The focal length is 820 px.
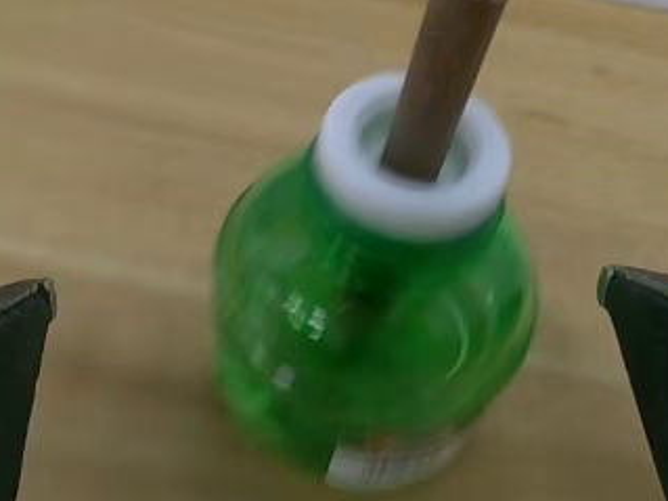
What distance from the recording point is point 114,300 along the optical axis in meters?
0.12

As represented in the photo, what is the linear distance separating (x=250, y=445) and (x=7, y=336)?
0.04 m

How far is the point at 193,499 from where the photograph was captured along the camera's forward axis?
0.10m

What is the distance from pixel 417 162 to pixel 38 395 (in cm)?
5.9

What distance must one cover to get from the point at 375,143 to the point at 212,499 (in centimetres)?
4.8

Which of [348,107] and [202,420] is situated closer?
[348,107]

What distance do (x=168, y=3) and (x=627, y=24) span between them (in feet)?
0.33

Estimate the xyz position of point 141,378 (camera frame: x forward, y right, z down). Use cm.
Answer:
(11.1, -2.7, 1.8)

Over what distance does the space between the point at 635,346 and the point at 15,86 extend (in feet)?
0.38

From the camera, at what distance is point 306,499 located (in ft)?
0.34

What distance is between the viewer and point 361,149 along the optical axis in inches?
3.43

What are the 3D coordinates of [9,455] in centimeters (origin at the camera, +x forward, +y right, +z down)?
(8.2, -3.3, 2.1)

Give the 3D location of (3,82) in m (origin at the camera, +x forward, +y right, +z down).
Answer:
(0.150, -0.063, -0.032)

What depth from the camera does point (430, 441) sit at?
10.3 centimetres

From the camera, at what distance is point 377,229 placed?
86 millimetres

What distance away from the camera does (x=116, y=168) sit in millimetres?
140

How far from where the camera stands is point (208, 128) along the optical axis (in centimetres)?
14.8

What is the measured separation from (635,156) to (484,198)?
80 millimetres

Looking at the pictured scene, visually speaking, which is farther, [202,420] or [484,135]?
[202,420]

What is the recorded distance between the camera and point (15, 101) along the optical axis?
147 mm
